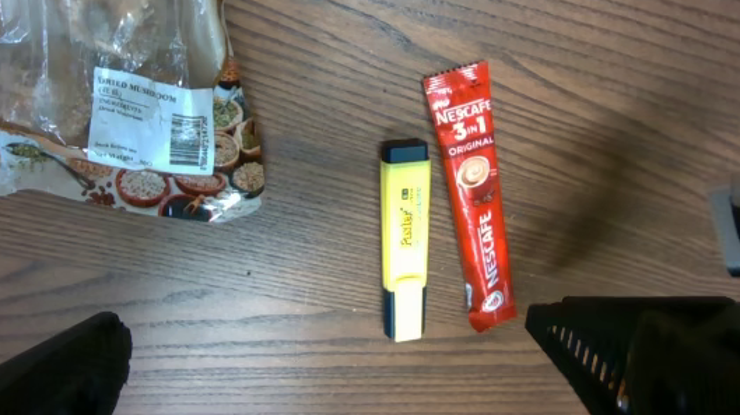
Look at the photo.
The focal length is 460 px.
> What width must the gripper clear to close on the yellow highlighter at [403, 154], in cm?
2.4
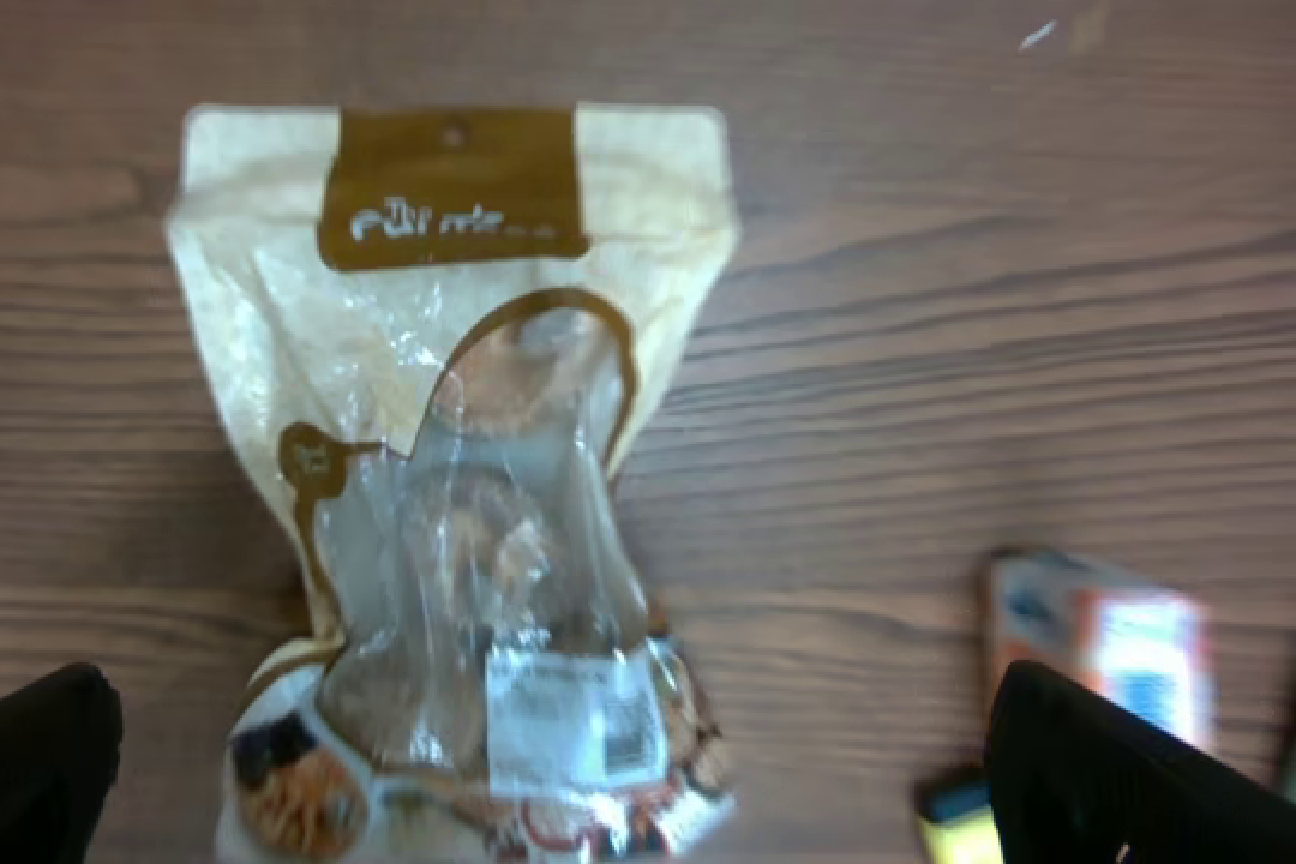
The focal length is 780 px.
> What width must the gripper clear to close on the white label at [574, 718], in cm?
4.7
